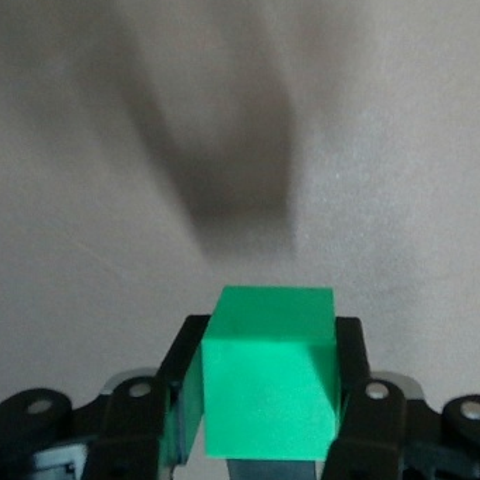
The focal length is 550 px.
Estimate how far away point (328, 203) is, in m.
0.198
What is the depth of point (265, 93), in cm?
17.7
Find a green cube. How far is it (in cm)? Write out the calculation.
Location: (270, 375)
Endpoints: (270, 287), (270, 459)
Size in the image = 459 - 287 = 172 px
Real size: about 4.5 cm
Distance = focal length * real size / size in the image = 550 * 4.5 / 172 = 14.4 cm
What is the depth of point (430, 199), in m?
0.203
